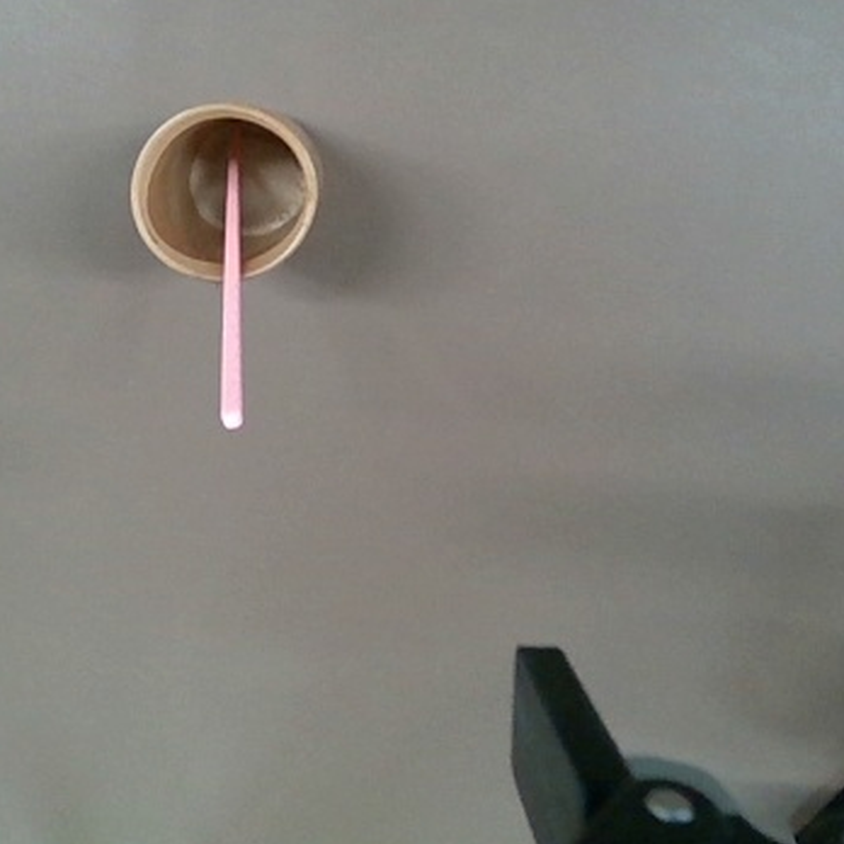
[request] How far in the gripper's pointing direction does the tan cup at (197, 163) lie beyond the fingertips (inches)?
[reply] 14.9 in
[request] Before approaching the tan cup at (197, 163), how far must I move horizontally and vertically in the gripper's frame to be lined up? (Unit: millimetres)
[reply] 48 mm to the left; 108 mm up
